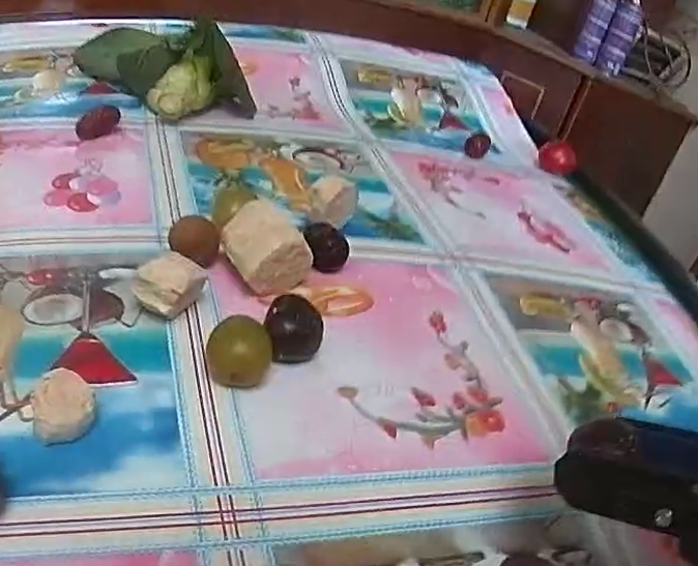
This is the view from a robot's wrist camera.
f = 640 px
> Which one is deeper in the image, the spot at [13, 85] or the green fruit located at [238, 350]?
The spot at [13, 85]
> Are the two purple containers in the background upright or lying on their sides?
Upright
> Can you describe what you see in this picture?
A table with a colourful printed cover holds scattered round green, brown, dark and red fruit-like items, some pale beige chunks and a leafy green vegetable, with a dark cabinet behind it.
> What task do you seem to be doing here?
Picking up or sorting food items
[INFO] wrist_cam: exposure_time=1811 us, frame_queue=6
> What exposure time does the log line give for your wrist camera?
1811 us
